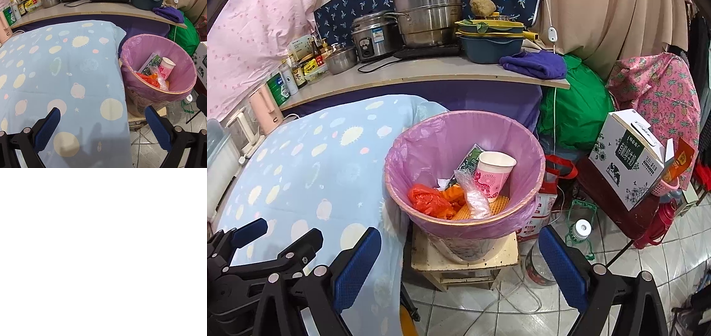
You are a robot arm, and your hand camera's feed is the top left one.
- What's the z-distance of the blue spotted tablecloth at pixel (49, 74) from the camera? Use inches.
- 10.6 in or so.
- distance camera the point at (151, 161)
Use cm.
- It's 66.8 cm away.
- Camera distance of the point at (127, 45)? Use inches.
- Close to 11.5 in.
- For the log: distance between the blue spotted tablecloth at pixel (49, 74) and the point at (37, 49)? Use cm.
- Estimated: 16.0 cm.
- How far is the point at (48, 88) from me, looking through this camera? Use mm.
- Depth: 245 mm.
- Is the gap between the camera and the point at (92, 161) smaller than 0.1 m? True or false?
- False
